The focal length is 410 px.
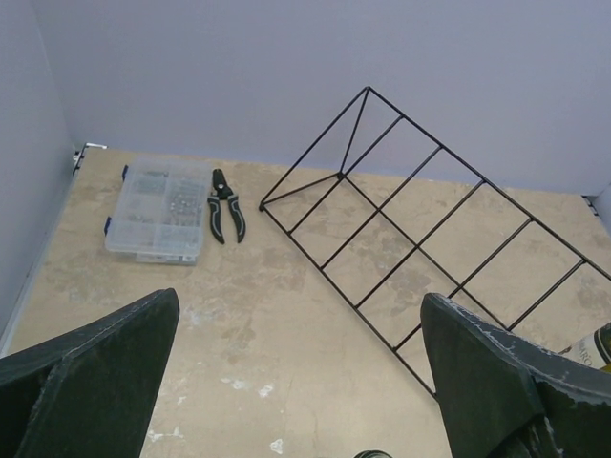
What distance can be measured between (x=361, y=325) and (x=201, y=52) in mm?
510

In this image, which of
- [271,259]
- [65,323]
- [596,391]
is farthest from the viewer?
[271,259]

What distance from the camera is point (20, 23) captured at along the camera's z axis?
58.1cm

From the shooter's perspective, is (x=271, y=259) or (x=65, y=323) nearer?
(x=65, y=323)

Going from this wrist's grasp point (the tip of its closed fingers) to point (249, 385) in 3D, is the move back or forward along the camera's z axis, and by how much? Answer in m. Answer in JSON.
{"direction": "forward", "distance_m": 0.403}

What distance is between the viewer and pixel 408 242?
30.33 inches

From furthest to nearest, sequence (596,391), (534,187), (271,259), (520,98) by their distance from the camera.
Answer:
(534,187)
(520,98)
(271,259)
(596,391)

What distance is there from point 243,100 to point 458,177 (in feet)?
1.643

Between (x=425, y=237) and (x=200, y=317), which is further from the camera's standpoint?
(x=425, y=237)

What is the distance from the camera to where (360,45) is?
2.239 feet

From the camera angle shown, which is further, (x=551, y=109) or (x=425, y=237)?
(x=551, y=109)

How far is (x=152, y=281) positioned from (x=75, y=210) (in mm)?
189

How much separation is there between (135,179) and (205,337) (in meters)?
0.294

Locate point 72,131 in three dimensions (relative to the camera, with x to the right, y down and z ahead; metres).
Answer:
(-0.428, -0.179, 0.765)

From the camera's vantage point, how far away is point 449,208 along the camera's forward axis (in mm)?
859

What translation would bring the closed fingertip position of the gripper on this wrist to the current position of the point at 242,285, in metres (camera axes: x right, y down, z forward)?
(-0.095, 0.064, 0.499)

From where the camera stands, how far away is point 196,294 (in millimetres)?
622

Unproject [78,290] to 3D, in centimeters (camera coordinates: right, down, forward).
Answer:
(-32.3, 8.8, 59.4)

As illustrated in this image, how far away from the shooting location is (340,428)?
1.761 ft

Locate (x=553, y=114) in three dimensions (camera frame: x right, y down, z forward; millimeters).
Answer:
(500, -230, 808)

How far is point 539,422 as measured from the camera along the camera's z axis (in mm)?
69

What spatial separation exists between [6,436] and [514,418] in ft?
0.294

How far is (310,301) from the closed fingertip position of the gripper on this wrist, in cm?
51.0

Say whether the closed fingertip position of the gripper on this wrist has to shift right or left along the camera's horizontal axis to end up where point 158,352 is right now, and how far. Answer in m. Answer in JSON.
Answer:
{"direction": "left", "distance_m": 0.044}

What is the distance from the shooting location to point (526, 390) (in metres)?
0.073

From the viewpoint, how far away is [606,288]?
0.793 meters

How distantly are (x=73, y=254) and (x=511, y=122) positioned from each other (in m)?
0.830
